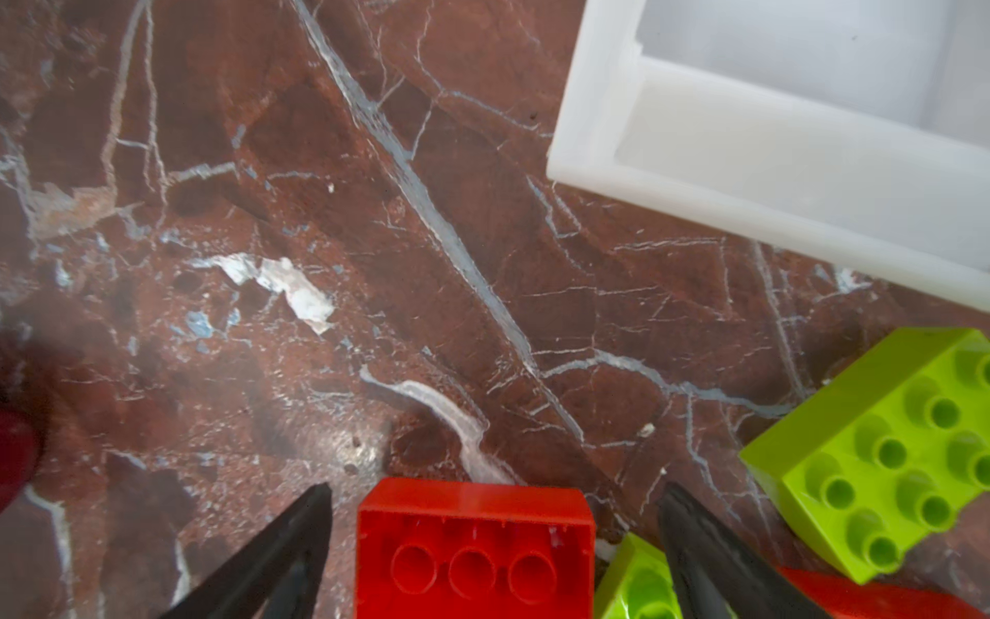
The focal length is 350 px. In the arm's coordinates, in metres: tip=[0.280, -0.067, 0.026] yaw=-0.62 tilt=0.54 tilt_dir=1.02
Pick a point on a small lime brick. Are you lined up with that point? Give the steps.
Small lime brick: at (634, 582)
Spot straight below the gripper: (490, 502)
Error right in the picture ≈ 0.043 m
Error up in the picture ≈ -0.024 m
Picture right, in the arm's axes = (cos(yaw), sin(yaw)) = (cos(-0.62), sin(-0.62)) = (0.814, -0.581)
Picture up, in the arm's axes = (-sin(yaw), cos(yaw)) = (0.581, 0.814)
Move = error right × picture right + error up × picture up = 0.043 × (0.814, -0.581) + (-0.024) × (0.581, 0.814) = (0.021, -0.045) m
New position = tip + move = (0.280, -0.067) + (0.021, -0.045) = (0.301, -0.112) m
Distance to move = √(0.021² + (-0.045)²) = 0.050 m
Lined up (within 0.02 m)? 0.050 ≥ 0.02, so no
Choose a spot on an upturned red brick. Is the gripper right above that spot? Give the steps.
Upturned red brick: at (475, 547)
Spot straight below the gripper: (490, 502)
Error right in the picture ≈ -0.004 m
Error up in the picture ≈ -0.010 m
Picture right, in the arm's axes = (cos(yaw), sin(yaw)) = (cos(-0.62), sin(-0.62)) = (0.814, -0.581)
Picture up, in the arm's axes = (-sin(yaw), cos(yaw)) = (0.581, 0.814)
Move = error right × picture right + error up × picture up = -0.004 × (0.814, -0.581) + (-0.010) × (0.581, 0.814) = (-0.009, -0.006) m
New position = tip + move = (0.280, -0.067) + (-0.009, -0.006) = (0.271, -0.073) m
Distance to move = √((-0.009)² + (-0.006)²) = 0.011 m
Lined up (within 0.02 m)? 0.011 < 0.02, so yes
